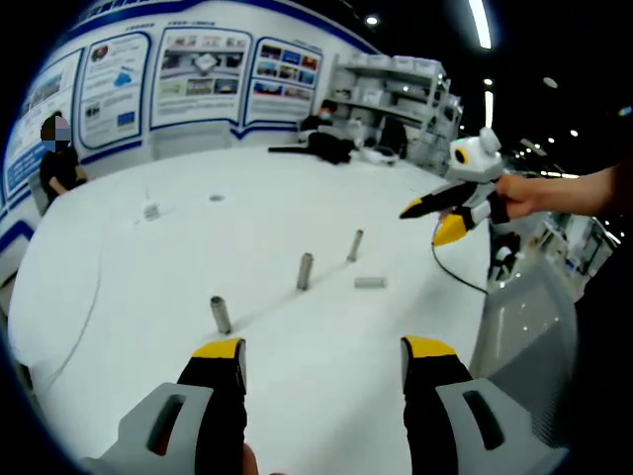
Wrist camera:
1. If I'm looking through this camera, how far away is the surface at (315, 419) (cm)? Digits only.
14.7
2. Which is nearer to the camera, would you say: the surface at (387, 130) or the surface at (216, 112)?
surface at (216, 112)
3. From where this photo was taken, how far away is the surface at (360, 387) (cm)? Digits only.
18.2
4. What is the depth value of the surface at (484, 149) (cm)? Digits only.
20.4
5. Along the viewing direction, how far away is the surface at (268, 225) (cm)? Digits only.
40.4
6. Estimate the real-world distance between the surface at (325, 114) and the surface at (484, 149). Use cm. Digits only.
255.2
7. Less than 400 centimetres between the lens and the surface at (325, 114)? Write 1 for yes and 0 for no.
1
